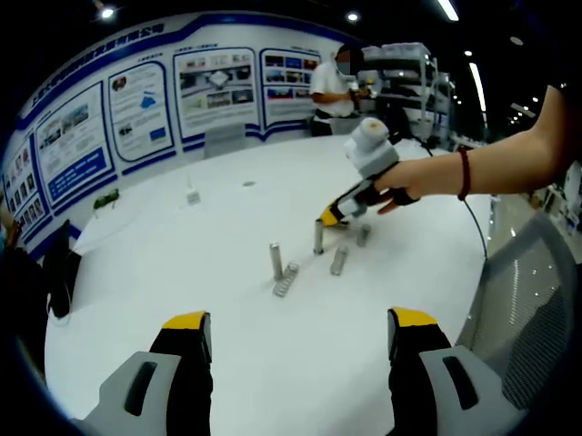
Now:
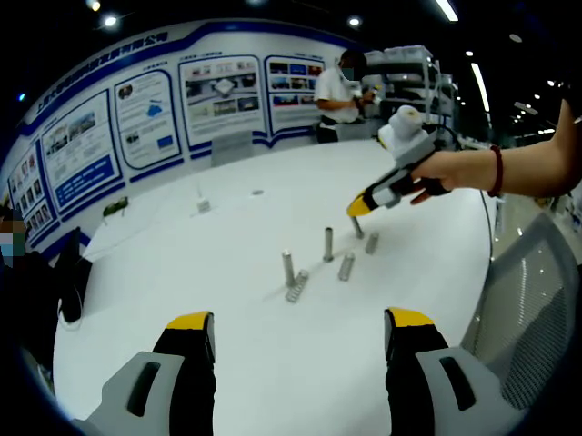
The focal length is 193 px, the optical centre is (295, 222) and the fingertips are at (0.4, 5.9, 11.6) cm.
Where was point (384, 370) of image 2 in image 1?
[386, 368]
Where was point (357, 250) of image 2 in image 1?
[349, 243]
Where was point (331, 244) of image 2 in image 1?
[321, 237]
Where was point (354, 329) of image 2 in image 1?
[347, 326]
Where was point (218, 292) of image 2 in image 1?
[208, 286]
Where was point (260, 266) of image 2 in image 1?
[248, 259]
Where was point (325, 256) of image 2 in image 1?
[315, 249]
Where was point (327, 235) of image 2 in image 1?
[318, 227]
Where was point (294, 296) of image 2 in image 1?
[282, 290]
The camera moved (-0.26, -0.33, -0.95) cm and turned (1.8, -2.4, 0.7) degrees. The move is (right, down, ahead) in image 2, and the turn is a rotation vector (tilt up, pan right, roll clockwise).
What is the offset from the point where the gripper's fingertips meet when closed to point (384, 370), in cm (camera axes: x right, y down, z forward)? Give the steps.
Match in image 1: (386, 368)
Lens distortion: too large to triangulate
Depth ~ 14.2 cm
Right of the camera ~ 9.3 cm
Down from the camera ~ 15.5 cm
From the fingertips = (right, down, depth) - fingertips = (9.3, 15.5, 14.2) - (0.4, 5.9, 11.6) = (8.9, 9.6, 2.6) cm
Is that point where the fingertips would close? no
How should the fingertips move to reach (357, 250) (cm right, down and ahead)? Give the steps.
Match in image 1: (349, 243)
Lens distortion: small
Corrected for the turn = (349, 243) rotated by (-1.8, 2.4, -0.7) degrees = (358, 249)
Disparity in x = 358 - 357 = 1 px, too small to triangulate
Depth ~ 31.7 cm
Right of the camera ~ 10.7 cm
Down from the camera ~ 4.8 cm
From the fingertips = (right, down, depth) - fingertips = (10.7, 4.8, 31.7) - (0.4, 5.9, 11.6) = (10.3, -1.1, 20.1) cm
Is that point where the fingertips would close? no
